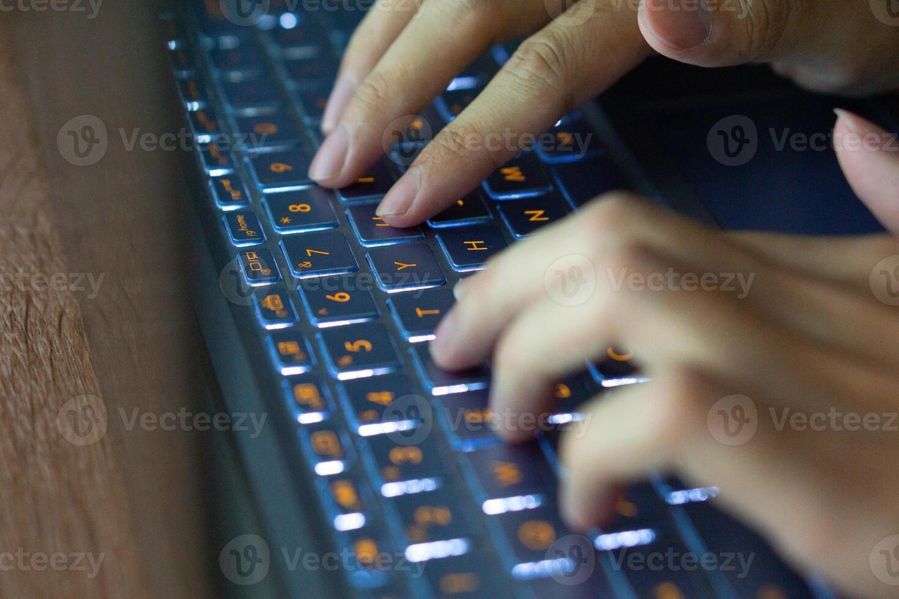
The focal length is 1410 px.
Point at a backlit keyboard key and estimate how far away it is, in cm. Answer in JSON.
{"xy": [512, 477], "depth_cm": 25.6}
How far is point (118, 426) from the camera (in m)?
0.266
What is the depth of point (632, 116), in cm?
34.1
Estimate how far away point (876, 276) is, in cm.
28.0
